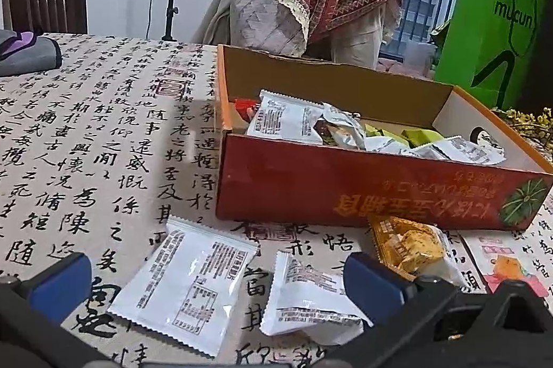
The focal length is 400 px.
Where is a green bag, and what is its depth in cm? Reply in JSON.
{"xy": [488, 48], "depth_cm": 54.0}
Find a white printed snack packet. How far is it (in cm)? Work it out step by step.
Location: (182, 294)
Endpoints: (145, 262), (235, 301)
Apparent span = √((235 - 145)² + (301 - 262)²) = 98 px
Real span ≈ 5.8 cm
Depth = focal length · real span / apparent span = 400 · 5.8 / 98 = 23.7 cm
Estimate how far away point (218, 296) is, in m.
0.217
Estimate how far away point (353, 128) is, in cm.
35.4
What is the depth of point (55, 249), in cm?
24.0
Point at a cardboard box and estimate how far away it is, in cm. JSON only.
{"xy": [267, 179], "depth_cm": 27.0}
